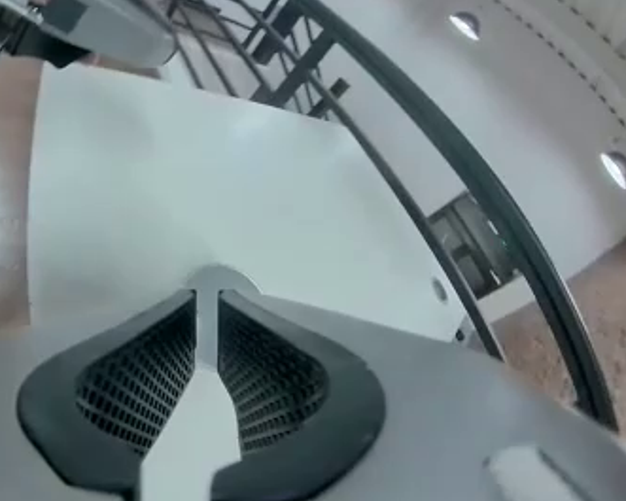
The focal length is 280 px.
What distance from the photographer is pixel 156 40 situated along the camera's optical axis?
104mm

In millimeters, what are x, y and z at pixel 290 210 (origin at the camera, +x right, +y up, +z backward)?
(-34, 60, -453)

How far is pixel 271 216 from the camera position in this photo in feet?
1.362

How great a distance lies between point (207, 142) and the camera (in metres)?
0.383

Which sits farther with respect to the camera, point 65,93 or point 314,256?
point 314,256

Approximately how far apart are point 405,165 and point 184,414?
6.282m

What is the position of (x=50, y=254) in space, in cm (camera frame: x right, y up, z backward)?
(-21.9, -2.1, -18.4)

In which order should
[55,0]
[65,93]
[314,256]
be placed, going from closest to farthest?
[55,0] < [65,93] < [314,256]

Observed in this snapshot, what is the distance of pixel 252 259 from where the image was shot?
0.356 m

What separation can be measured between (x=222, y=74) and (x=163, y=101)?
1.197 metres

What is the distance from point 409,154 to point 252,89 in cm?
409.3

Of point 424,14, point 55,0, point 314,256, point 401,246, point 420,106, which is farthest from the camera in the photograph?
point 424,14

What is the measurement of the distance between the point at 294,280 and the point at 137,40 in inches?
13.06

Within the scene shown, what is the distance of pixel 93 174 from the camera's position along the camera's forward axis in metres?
0.234

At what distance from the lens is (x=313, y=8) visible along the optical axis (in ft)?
2.828

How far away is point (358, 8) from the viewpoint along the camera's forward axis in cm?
402.5

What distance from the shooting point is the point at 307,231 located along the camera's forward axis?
45.9 cm

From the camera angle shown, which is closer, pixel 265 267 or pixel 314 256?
pixel 265 267

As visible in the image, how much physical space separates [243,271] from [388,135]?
611.5cm

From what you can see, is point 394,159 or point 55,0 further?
point 394,159

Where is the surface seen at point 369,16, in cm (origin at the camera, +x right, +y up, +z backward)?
(140.1, 409.7, -432.5)

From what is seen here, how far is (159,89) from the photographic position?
350 millimetres

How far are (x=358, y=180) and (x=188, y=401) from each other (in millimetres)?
587
